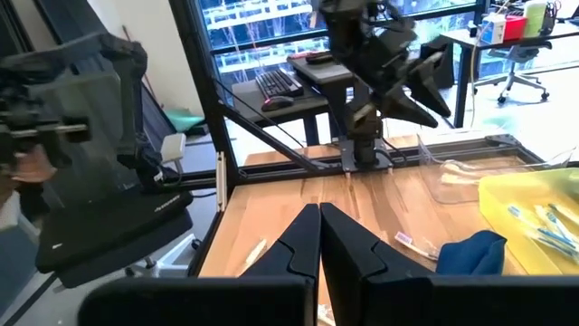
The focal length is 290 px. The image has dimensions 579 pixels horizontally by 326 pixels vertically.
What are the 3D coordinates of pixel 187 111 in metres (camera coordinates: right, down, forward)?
(-1.352, -0.641, 3.676)

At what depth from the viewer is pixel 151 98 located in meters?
3.156

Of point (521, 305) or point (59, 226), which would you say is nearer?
point (521, 305)

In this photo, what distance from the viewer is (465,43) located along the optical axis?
221.0 centimetres

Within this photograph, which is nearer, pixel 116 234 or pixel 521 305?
pixel 521 305

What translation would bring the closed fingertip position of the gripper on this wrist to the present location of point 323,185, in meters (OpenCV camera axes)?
(0.061, 0.038, 0.636)

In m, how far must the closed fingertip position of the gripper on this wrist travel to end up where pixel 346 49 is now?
0.369

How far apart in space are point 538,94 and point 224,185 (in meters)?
3.650

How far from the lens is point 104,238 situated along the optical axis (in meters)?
1.130

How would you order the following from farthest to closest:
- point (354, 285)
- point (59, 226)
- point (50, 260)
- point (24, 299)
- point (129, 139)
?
point (24, 299) → point (59, 226) → point (50, 260) → point (129, 139) → point (354, 285)

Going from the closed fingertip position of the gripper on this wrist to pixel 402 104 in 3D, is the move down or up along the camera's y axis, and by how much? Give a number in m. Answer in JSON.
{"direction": "up", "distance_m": 0.098}

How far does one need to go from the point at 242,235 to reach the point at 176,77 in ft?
11.040

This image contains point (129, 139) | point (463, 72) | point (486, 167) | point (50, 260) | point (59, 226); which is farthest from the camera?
point (463, 72)

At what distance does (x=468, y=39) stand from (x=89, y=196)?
2718mm

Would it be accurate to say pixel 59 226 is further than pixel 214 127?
Yes

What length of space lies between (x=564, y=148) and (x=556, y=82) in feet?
11.966

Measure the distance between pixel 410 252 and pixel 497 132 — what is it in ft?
1.669

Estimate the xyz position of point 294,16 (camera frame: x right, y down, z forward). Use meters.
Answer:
(-0.010, -1.678, 3.358)

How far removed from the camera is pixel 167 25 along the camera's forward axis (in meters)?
3.251

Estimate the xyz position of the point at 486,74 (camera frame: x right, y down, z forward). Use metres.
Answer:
(2.203, -1.017, 3.355)

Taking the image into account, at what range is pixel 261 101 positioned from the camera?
1223mm

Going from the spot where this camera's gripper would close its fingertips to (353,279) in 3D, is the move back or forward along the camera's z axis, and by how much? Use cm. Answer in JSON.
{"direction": "back", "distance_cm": 4.5}

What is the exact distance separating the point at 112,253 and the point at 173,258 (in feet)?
1.664

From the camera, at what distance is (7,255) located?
5.599 ft

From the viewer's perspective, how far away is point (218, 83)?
0.709 m

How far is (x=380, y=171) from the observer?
0.757 meters

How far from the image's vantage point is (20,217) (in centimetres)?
103.2
